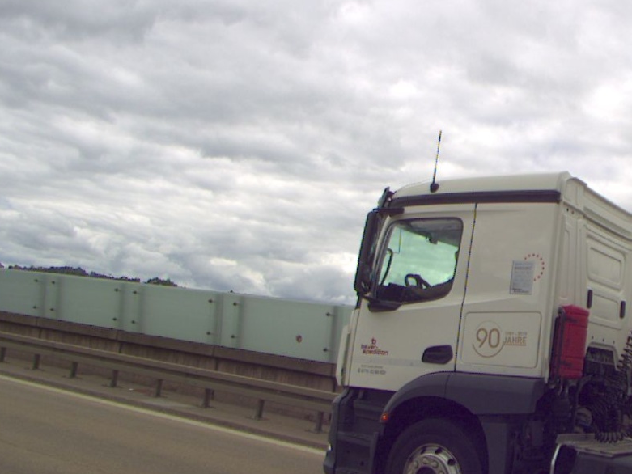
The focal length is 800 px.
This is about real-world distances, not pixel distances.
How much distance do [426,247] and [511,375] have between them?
1.41 m

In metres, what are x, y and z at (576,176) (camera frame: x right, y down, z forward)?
(2.00, -0.48, 6.05)

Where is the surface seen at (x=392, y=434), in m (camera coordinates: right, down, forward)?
(0.64, 1.64, 6.81)

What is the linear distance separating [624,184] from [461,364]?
1977mm

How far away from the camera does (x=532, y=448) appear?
19.8 feet

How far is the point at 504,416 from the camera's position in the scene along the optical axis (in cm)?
657

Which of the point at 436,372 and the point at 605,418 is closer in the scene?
the point at 605,418

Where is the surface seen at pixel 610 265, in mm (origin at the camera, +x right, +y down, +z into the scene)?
(2218, 176, 5806)

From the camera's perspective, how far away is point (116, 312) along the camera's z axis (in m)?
18.2

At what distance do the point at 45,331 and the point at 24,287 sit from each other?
1.36 meters

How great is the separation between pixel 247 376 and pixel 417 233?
9301 millimetres

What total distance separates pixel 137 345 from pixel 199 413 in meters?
4.52

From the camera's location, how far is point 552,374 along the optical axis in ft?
19.0

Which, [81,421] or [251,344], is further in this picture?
[251,344]

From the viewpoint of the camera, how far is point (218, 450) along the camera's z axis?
1016 cm

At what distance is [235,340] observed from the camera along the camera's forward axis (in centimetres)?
1559

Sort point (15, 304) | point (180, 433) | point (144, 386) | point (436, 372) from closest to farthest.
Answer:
1. point (436, 372)
2. point (180, 433)
3. point (144, 386)
4. point (15, 304)

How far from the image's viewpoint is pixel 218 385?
13.8 meters

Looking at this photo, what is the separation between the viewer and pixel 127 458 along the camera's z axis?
8978mm

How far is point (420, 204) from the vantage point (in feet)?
23.5

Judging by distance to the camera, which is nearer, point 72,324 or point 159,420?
point 159,420

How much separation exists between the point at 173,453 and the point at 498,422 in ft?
14.4

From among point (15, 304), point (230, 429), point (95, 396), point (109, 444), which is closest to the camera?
point (109, 444)
